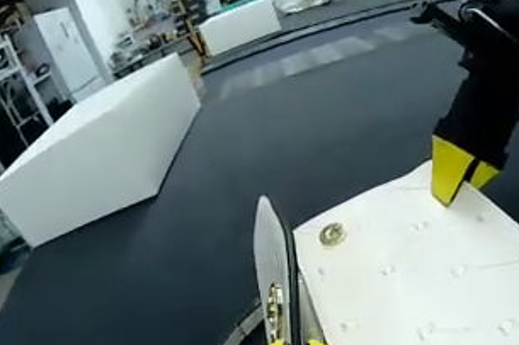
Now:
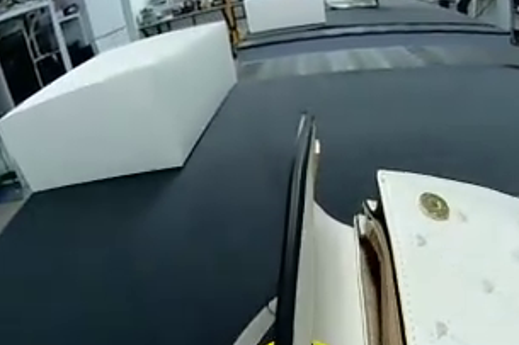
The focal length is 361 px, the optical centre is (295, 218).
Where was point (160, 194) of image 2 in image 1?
[141, 224]
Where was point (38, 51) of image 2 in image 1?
[19, 117]
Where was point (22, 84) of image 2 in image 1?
[11, 151]
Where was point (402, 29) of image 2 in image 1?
[354, 19]
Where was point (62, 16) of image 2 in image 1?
[34, 78]
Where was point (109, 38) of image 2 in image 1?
[86, 88]
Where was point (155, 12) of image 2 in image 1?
[125, 54]
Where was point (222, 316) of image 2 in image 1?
[198, 318]
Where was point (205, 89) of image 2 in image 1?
[167, 121]
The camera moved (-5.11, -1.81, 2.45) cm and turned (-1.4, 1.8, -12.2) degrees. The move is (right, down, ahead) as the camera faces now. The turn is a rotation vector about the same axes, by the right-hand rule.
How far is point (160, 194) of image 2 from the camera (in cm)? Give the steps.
In image 1: (141, 224)
Lens distortion: too large to triangulate
Depth by eye: about 42.8 cm
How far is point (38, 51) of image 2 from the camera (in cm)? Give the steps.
In image 1: (19, 117)
Lens distortion: too large to triangulate
Depth by eye: about 307.3 cm
